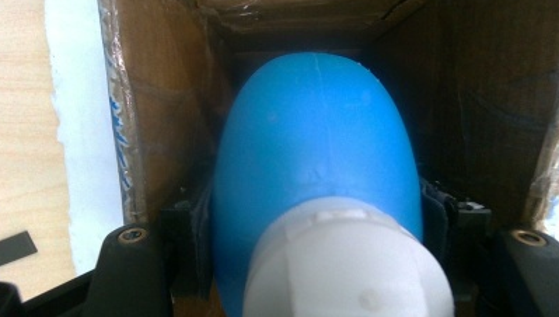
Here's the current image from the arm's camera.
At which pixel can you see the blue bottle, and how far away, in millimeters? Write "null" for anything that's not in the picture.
(315, 147), 72 millimeters
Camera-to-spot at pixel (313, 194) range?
around 69 millimeters
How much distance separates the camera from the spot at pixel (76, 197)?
around 235 millimeters
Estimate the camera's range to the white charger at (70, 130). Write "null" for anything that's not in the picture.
null
